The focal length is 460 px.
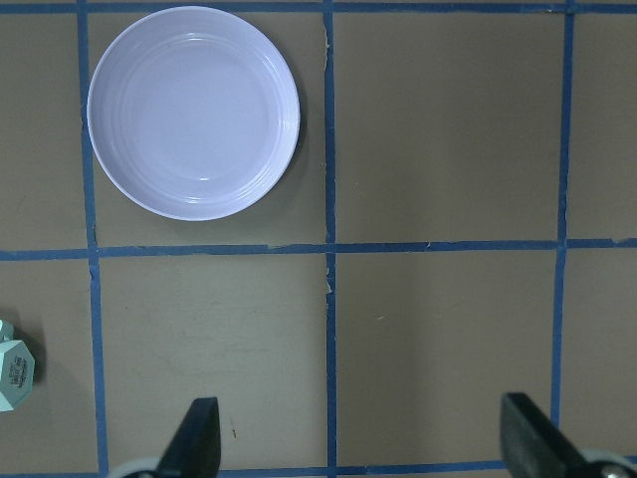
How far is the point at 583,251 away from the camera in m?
0.49

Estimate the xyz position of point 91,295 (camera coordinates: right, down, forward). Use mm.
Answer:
(-240, 59, 476)

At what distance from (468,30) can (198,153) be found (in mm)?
301

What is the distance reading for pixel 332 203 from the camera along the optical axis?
1.563 ft

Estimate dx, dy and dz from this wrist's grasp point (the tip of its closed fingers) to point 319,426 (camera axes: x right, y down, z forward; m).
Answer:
(-0.015, 0.144, 0.334)

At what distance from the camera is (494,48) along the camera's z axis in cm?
46.8

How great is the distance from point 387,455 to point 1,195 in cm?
48.6

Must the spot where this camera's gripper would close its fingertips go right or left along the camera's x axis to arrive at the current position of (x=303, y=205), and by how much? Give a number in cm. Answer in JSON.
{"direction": "left", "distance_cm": 3.2}

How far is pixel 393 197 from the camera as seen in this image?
477 mm

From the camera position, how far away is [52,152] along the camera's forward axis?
46.4 cm

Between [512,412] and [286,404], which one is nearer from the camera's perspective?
[512,412]

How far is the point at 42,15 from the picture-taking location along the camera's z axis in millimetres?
454

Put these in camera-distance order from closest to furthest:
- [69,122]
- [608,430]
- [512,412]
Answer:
[512,412], [69,122], [608,430]

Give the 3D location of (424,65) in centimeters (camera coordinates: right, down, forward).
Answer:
(10.3, -17.6, 46.8)

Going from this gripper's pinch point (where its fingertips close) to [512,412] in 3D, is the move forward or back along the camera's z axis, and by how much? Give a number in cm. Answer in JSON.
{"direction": "back", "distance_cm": 2.2}

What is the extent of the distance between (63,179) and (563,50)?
52.8 cm

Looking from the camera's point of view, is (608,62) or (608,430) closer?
(608,62)

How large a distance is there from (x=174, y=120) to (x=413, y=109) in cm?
24.2

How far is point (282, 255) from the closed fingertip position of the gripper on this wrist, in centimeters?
32.5

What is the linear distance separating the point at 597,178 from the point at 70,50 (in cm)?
55.5

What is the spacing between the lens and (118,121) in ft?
1.50

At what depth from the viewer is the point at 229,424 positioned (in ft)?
1.61

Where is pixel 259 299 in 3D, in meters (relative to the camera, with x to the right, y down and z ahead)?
(-0.066, 0.064, 0.481)

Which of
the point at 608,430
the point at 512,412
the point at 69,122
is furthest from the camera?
the point at 608,430

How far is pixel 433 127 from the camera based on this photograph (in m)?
0.47

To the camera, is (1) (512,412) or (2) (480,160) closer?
(1) (512,412)

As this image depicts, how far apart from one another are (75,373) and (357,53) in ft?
1.46
